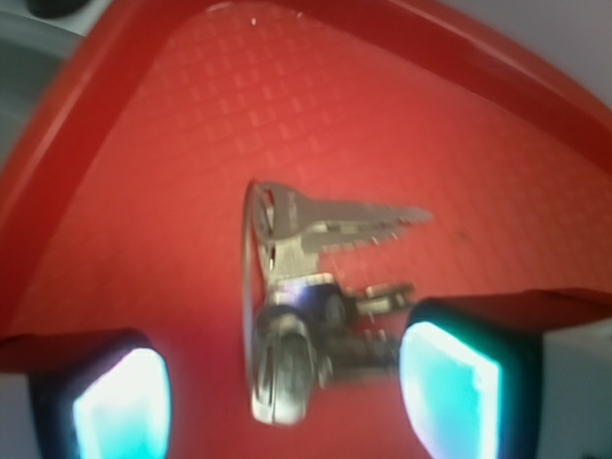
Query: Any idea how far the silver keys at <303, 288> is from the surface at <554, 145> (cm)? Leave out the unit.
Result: 12.0
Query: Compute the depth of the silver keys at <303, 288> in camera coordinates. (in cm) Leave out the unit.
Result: 10.5
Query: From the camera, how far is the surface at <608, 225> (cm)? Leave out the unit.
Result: 13.2
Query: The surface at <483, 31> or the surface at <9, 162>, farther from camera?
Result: surface at <483, 31>
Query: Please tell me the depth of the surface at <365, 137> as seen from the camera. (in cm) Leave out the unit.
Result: 12.0
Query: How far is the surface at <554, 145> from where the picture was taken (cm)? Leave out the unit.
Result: 13.4
